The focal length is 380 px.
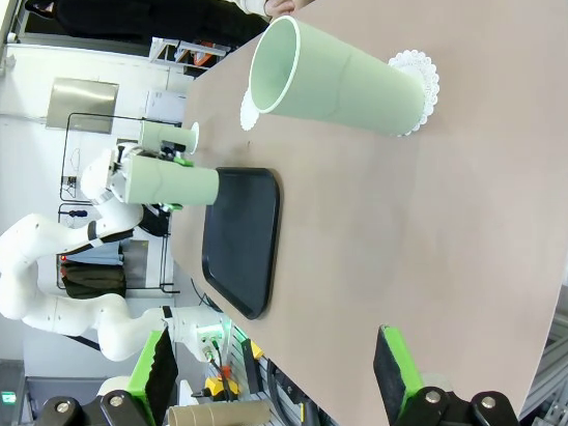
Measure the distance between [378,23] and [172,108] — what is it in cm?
417.4

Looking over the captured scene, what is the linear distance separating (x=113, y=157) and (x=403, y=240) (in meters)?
0.570

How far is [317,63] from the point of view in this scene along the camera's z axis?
0.275m

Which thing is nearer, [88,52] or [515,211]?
[515,211]

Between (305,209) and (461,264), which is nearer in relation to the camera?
(461,264)

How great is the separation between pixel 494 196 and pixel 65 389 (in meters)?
5.046

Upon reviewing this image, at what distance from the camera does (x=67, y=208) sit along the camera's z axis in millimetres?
3742

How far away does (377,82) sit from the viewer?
316 millimetres

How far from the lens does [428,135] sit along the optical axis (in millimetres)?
352

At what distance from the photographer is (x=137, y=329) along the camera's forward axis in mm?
1026

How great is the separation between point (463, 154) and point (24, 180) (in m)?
4.378

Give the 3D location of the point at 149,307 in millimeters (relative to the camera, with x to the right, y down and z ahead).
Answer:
(-1648, 1153, 4332)

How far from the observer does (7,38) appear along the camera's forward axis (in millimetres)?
3099

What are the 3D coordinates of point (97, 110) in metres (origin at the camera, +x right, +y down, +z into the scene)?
(-2.089, -1.189, 3.806)

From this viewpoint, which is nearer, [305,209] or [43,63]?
[305,209]

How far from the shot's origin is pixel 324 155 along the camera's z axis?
1.648ft

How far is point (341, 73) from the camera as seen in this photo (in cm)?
29.1
